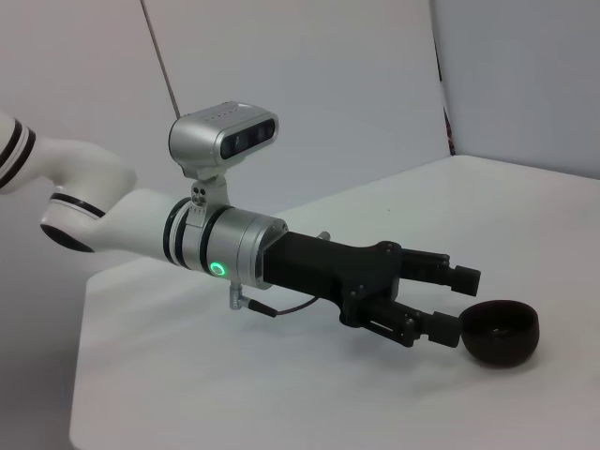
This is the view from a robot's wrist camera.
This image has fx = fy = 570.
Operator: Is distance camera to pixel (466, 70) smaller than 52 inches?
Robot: yes
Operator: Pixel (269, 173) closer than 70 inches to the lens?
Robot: yes
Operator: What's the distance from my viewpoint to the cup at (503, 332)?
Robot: 15.9 inches
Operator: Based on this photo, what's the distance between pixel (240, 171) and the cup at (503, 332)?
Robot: 19.0 inches
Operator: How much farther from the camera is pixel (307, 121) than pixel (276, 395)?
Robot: 15.7 inches
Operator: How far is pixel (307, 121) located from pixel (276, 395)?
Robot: 19.0 inches
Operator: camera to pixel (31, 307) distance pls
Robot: 29.5 inches
